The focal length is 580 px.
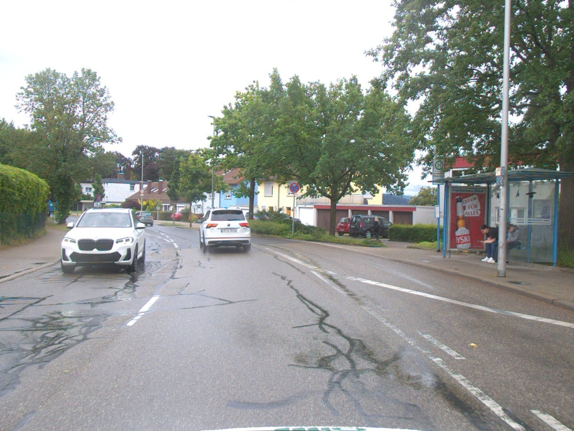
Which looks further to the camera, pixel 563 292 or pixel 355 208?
pixel 355 208

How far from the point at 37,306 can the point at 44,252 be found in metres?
12.6

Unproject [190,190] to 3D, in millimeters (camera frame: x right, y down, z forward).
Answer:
(-8919, -2160, 53568)

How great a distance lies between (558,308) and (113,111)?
47317mm

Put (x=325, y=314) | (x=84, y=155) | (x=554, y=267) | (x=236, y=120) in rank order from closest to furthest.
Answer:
(x=325, y=314) → (x=554, y=267) → (x=236, y=120) → (x=84, y=155)

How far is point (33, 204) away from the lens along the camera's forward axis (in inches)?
1089

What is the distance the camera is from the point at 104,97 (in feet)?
159

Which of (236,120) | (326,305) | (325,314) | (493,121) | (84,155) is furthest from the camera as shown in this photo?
(84,155)

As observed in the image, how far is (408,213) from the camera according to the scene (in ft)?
151

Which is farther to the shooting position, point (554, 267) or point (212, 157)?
point (212, 157)

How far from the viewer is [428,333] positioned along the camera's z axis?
291 inches

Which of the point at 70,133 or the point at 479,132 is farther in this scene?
the point at 70,133

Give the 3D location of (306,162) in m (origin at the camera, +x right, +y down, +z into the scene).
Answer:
(1.10, -2.91, 33.27)

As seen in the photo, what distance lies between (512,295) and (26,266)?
44.2ft

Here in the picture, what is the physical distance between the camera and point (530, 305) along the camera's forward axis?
9.31 m

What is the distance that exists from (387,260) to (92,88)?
3765 cm

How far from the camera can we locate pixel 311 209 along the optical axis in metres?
57.9

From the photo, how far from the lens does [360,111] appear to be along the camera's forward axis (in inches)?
1509

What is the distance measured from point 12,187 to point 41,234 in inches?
365

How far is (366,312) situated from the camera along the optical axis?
9.03 meters

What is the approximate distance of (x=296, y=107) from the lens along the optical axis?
1344 inches

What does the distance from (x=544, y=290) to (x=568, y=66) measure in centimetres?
839

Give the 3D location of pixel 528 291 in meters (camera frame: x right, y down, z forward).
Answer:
(4.41, 1.33, 10.55)
